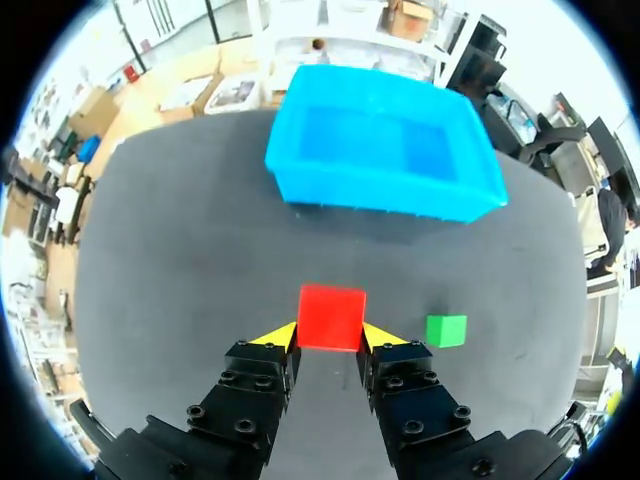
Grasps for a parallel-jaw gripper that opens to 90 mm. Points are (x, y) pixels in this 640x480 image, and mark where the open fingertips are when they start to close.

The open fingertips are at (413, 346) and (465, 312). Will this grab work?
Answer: Yes

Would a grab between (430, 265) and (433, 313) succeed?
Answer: No

